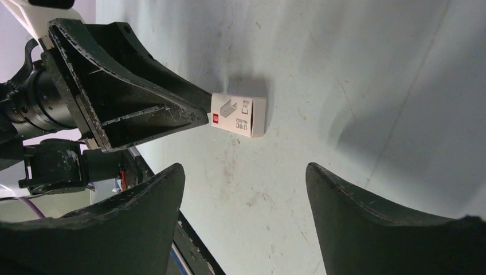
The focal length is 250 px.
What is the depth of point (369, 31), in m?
0.13
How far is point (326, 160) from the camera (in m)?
0.16
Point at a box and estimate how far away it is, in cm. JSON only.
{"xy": [236, 111], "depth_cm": 19.6}
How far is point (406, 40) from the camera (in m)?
0.12
